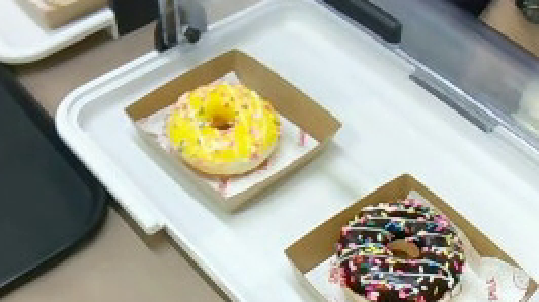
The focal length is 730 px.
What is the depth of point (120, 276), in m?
0.553
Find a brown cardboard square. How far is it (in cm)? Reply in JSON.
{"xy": [286, 98], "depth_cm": 65.0}
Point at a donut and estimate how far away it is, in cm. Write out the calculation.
Pixel: (400, 252)
Edges: (337, 257), (465, 257)
Apparent span = 465 − 337 = 128 px
Physical span ≈ 9.3 cm
Distance from the camera = focal length × physical span ÷ apparent span = 730 × 9.3 ÷ 128 = 53.0 cm
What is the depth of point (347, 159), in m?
0.623
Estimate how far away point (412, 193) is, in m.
0.560
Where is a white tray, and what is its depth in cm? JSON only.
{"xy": [345, 69], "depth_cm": 70.2}
